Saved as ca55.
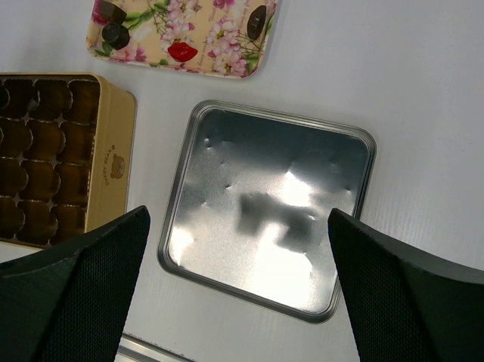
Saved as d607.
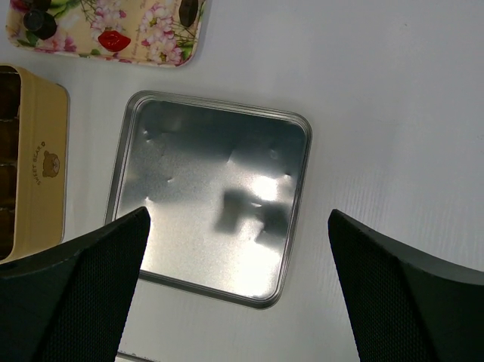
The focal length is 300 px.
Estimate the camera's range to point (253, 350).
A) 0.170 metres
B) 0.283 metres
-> B) 0.283 metres
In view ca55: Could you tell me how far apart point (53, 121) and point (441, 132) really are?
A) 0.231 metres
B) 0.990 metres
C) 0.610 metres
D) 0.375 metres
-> D) 0.375 metres
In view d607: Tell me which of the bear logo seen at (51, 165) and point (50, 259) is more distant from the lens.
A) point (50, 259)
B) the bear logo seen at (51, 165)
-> B) the bear logo seen at (51, 165)
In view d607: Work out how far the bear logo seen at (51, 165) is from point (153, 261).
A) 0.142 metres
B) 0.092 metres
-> A) 0.142 metres
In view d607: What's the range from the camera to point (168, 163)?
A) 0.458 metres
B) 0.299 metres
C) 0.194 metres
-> B) 0.299 metres
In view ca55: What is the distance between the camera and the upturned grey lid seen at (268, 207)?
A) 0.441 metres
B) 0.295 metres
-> B) 0.295 metres
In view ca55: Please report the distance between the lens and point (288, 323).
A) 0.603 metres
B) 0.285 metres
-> B) 0.285 metres
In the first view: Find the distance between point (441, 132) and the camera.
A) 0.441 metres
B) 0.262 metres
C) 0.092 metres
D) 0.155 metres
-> B) 0.262 metres
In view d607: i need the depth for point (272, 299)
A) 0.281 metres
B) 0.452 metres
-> A) 0.281 metres
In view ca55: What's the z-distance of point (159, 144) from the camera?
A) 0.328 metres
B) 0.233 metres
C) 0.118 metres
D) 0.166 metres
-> A) 0.328 metres
